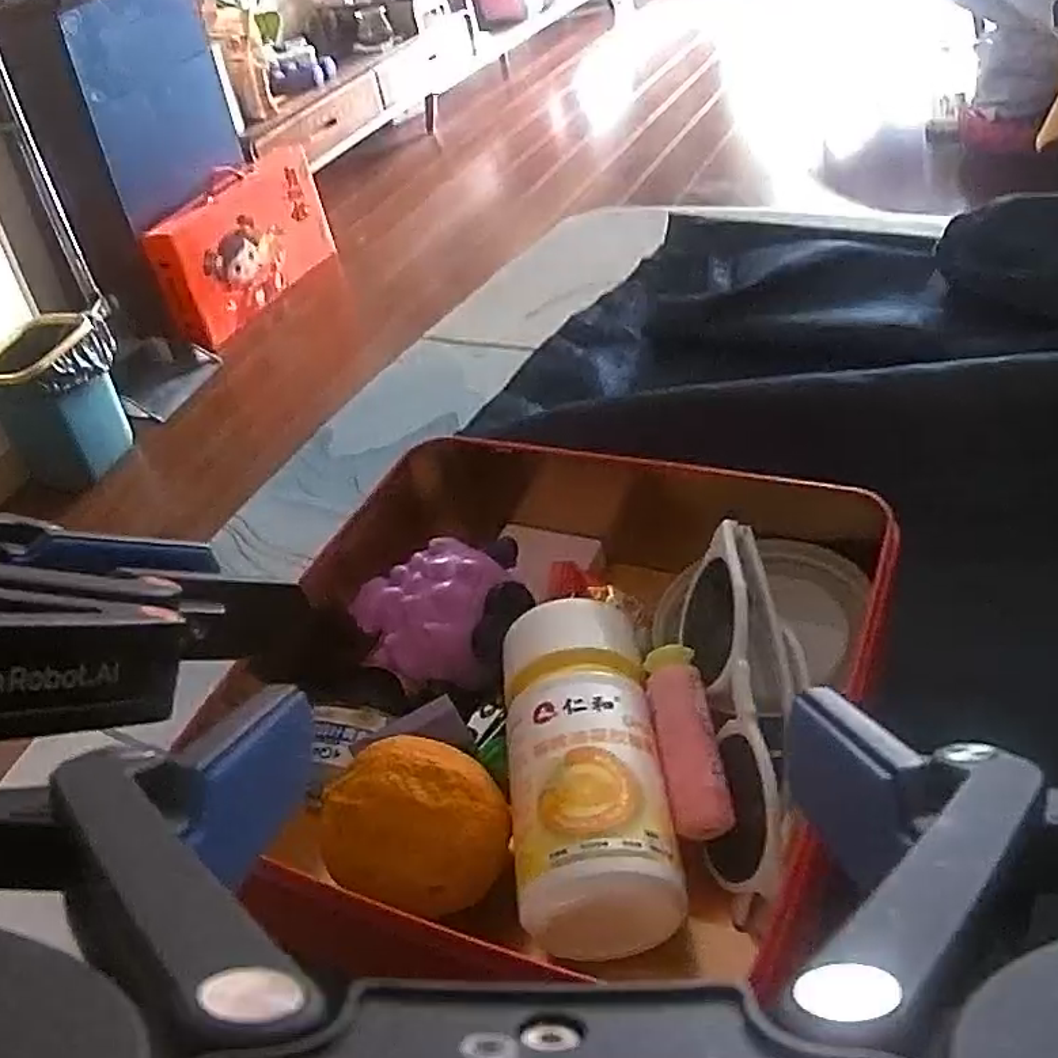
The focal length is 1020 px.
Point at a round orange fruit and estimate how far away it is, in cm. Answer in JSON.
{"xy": [412, 826], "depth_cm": 26.3}
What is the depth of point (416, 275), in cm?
240.4
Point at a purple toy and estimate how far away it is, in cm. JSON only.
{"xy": [427, 606], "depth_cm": 33.2}
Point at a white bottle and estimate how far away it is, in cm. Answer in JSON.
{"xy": [600, 887], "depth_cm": 24.2}
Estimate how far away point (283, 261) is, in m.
2.380
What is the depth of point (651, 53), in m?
3.586
